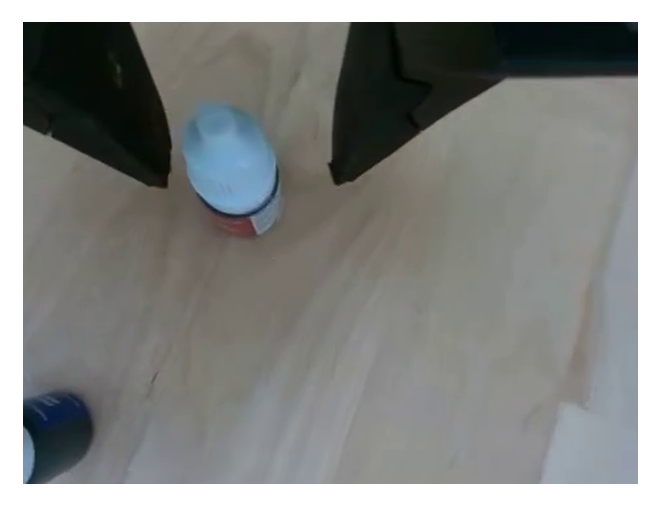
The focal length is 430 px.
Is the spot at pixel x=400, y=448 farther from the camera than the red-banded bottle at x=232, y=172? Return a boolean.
True
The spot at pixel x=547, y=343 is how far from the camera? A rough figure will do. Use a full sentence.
The camera is separated from the spot at pixel x=547, y=343 by 114mm.
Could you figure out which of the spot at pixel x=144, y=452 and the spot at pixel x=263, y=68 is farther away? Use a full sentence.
In terms of distance to the camera, between the spot at pixel x=144, y=452 and the spot at pixel x=263, y=68 the larger belongs to the spot at pixel x=263, y=68.
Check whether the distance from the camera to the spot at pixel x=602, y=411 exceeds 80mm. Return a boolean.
True
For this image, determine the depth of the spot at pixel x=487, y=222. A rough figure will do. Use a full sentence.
The camera is separated from the spot at pixel x=487, y=222 by 118mm.
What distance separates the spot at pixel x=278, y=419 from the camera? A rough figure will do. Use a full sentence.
Relative to the camera, the spot at pixel x=278, y=419 sits at a depth of 105mm.
